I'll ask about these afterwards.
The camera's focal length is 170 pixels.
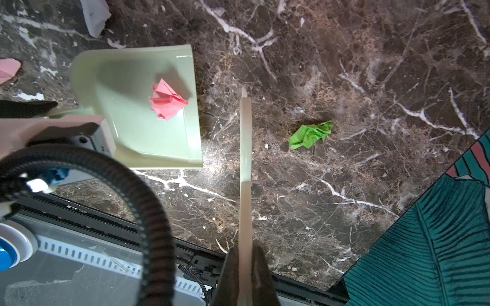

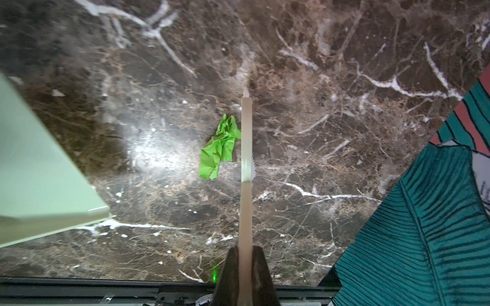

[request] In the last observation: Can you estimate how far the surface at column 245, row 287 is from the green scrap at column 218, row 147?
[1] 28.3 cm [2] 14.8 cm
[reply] 2
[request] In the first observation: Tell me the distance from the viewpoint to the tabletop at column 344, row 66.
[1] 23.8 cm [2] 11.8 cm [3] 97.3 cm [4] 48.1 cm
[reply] 1
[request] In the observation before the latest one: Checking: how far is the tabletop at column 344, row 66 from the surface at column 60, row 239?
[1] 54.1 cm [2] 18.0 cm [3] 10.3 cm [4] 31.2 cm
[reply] 1
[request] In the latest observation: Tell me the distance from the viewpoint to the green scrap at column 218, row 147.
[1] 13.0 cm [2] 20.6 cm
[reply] 2
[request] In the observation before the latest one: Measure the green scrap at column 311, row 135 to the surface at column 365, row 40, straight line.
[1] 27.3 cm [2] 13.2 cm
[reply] 2
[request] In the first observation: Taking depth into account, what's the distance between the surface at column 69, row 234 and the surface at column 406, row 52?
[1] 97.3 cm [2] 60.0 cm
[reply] 2
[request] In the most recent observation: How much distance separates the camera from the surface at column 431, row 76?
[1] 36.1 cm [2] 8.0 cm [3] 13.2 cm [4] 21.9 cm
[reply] 4
